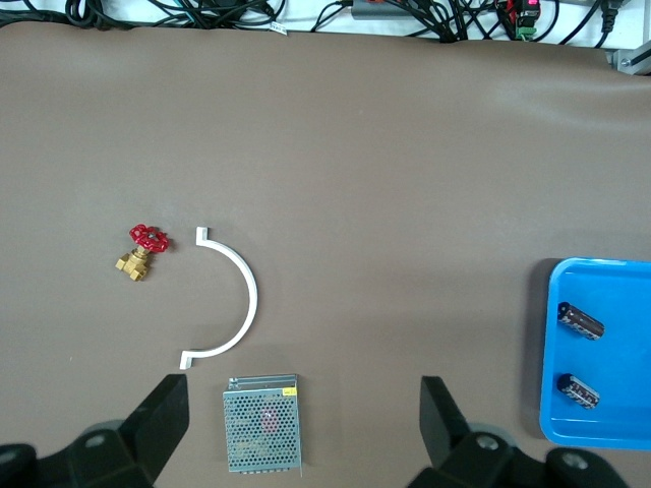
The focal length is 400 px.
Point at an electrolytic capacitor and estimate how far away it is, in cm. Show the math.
Location: (571, 315)
Opposite edges: (559, 308), (601, 335)
Apparent span = √((601 - 559)² + (335 - 308)²) = 50 px
Physical span ≈ 6.6 cm
Depth = focal length × physical span / apparent span = 400 × 6.6 / 50 = 52.8 cm
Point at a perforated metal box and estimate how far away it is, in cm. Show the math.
Location: (260, 404)
Opposite edges: (225, 426), (299, 422)
Apparent span = √((299 - 225)² + (426 - 422)²) = 74 px
Physical span ≈ 9.8 cm
Depth = focal length × physical span / apparent span = 400 × 9.8 / 74 = 53.0 cm
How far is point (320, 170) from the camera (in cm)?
56.5
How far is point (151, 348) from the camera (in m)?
0.558
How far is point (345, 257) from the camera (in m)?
0.566
